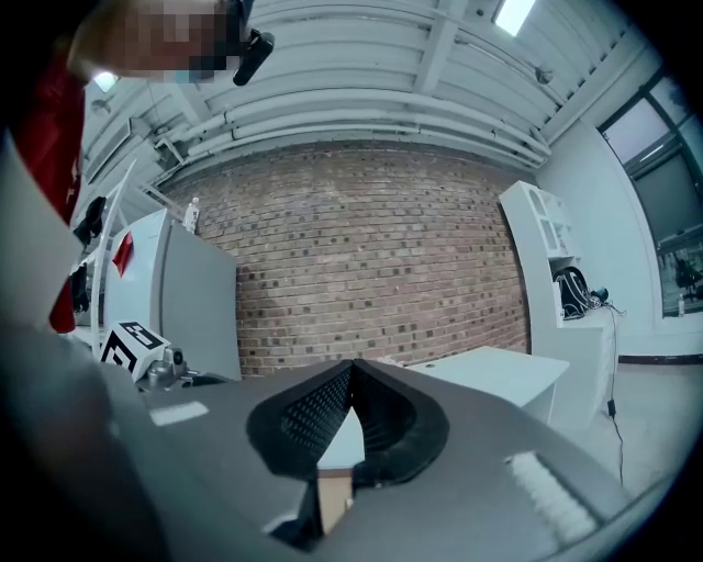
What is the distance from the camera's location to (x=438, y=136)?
110.5 centimetres

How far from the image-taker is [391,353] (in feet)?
2.948

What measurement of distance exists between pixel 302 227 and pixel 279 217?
0.188 metres

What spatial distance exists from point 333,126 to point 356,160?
329 mm

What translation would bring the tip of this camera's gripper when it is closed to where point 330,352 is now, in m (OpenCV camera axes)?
(-0.128, 0.369, 0.779)

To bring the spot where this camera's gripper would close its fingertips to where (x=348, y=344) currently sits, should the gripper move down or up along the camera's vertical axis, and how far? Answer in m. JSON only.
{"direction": "down", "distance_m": 0.319}

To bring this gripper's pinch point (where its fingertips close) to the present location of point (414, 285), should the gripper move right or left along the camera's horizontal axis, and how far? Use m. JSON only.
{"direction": "right", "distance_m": 0.378}

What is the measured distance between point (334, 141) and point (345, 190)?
1.917 feet

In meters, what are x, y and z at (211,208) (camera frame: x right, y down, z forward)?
(-1.136, -0.562, 1.021)

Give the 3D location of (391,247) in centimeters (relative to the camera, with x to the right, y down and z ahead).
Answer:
(23.6, -19.4, 101.5)

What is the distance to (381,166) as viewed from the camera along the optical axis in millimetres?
1138

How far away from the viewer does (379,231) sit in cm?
103.2

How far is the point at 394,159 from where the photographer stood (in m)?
1.160

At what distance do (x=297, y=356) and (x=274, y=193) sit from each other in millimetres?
1105

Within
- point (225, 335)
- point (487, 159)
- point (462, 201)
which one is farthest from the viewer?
point (487, 159)

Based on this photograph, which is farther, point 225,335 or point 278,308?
point 278,308

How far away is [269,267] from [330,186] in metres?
0.695

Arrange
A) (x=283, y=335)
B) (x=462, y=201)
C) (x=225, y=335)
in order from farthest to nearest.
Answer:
(x=462, y=201)
(x=283, y=335)
(x=225, y=335)

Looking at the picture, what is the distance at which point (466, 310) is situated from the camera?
37.90 inches

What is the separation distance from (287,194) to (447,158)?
4.713 feet

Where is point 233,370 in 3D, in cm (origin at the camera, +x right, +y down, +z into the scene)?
(-64.6, 49.5, 70.6)

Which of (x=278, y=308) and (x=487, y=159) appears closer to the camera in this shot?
(x=278, y=308)

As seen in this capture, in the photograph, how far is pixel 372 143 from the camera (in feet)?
3.908

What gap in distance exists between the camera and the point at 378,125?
1029 millimetres

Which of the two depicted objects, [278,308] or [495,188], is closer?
[278,308]

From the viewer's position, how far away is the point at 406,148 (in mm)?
1199

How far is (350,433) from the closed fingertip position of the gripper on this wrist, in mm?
498
